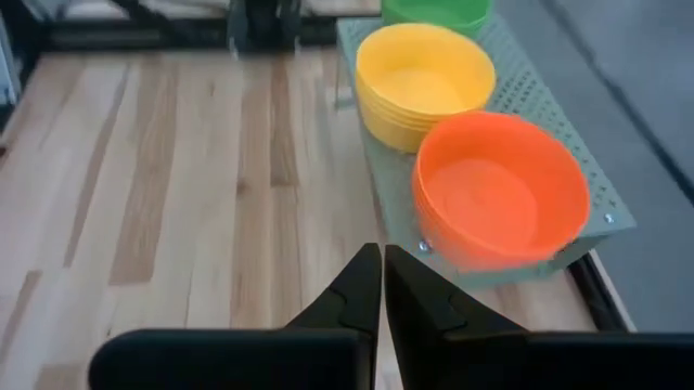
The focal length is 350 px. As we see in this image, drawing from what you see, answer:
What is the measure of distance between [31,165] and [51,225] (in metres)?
0.106

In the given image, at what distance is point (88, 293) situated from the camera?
0.379 m

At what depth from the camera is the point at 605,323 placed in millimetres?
392

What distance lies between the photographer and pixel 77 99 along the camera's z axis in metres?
0.522

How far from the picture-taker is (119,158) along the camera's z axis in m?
0.472

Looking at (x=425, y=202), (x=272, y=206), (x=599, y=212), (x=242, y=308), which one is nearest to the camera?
(x=425, y=202)

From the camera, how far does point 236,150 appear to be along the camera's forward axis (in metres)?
0.492

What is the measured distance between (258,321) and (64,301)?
0.209 metres

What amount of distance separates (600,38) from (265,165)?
87.37 inches

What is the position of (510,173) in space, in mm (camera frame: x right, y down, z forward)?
(132, -19, 290)

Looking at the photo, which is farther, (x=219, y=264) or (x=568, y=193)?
(x=219, y=264)

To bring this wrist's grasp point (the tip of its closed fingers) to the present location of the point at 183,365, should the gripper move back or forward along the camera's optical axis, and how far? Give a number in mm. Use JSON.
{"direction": "back", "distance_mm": 73}

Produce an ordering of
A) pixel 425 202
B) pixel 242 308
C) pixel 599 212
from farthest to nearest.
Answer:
pixel 242 308 → pixel 599 212 → pixel 425 202

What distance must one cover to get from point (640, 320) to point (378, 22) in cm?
47.2

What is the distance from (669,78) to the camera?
69.32 inches

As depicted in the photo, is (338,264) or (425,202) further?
(338,264)

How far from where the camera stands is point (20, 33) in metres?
0.537

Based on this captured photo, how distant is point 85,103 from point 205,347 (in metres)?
0.634

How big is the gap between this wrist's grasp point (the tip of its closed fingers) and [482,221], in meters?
0.180

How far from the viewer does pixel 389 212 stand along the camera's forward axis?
29.9 centimetres

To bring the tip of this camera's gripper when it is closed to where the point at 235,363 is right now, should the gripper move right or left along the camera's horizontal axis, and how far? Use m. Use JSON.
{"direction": "left", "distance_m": 0.022}

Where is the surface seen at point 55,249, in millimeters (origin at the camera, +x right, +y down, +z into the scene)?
(-340, 60, 402)

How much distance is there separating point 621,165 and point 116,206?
176.2 cm

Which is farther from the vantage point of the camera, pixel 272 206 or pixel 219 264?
pixel 272 206

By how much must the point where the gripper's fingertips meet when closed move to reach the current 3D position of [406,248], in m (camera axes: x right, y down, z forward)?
(0.034, 0.023, 0.174)

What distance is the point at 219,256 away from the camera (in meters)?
0.411

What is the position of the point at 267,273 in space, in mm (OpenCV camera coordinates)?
(-96, 88, 405)
